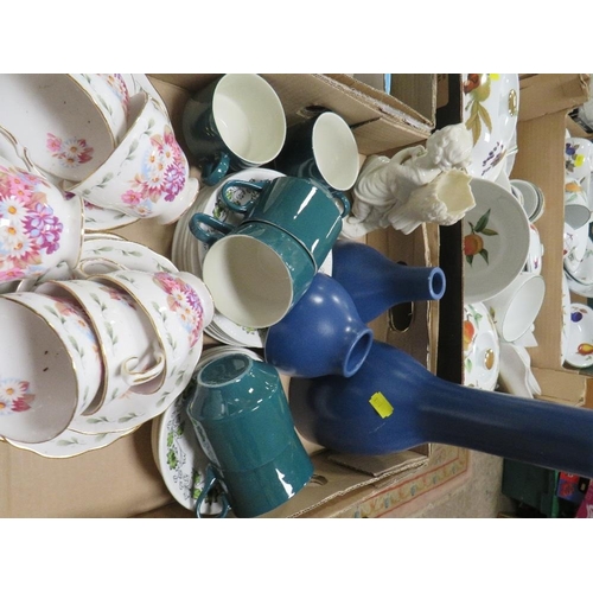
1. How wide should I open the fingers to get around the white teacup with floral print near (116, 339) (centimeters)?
8.7 cm
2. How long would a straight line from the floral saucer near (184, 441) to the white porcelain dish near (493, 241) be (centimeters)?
41.5 cm
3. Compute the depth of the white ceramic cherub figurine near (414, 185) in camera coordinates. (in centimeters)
70.4 cm
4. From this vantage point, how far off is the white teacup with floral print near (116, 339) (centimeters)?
52.5 cm
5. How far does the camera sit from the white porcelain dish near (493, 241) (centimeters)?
86.3 cm
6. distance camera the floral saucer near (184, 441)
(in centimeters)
65.3 cm
